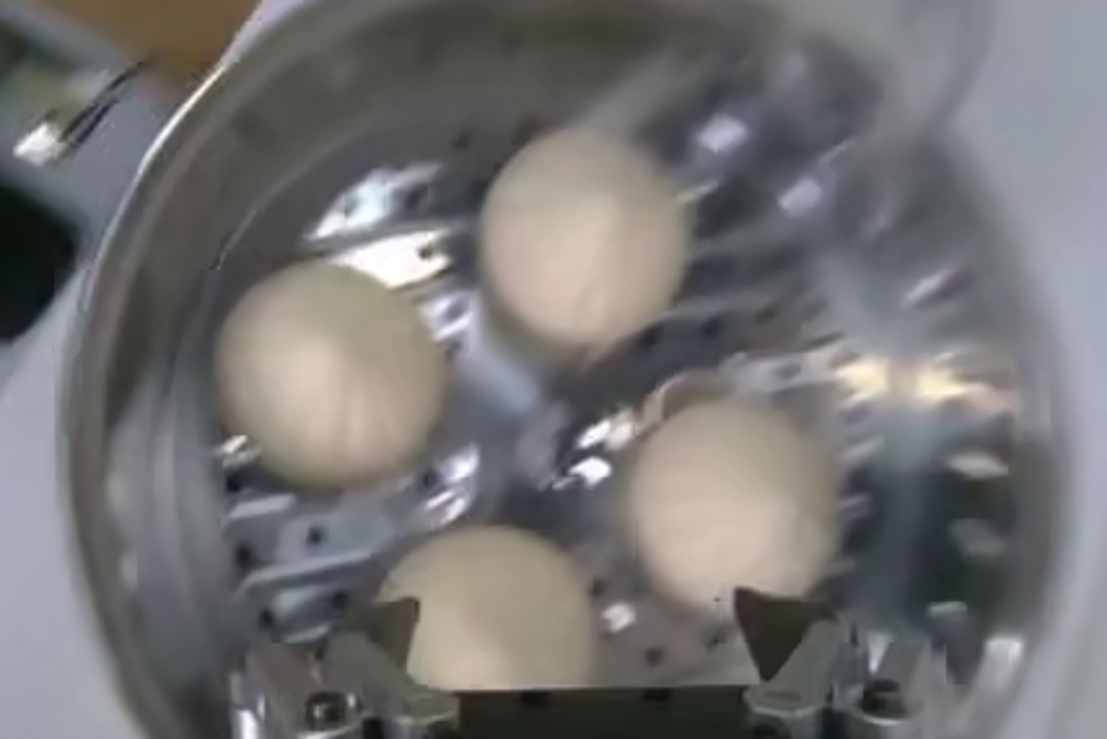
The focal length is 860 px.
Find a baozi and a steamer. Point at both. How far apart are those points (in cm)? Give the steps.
Baozi: at (325, 369), depth ~ 26.1 cm
Steamer: at (167, 330), depth ~ 27.5 cm
Offset in the image plane ~ 5.7 cm
Depth offset = 27.5 - 26.1 = 1.4 cm
Straight-line distance = sqrt(offset in the image plane**2 + depth offset**2) = sqrt(5.7**2 + 1.4**2) = 5.9 cm
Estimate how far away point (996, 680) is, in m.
0.270
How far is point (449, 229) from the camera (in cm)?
32.5
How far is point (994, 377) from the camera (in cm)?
29.0
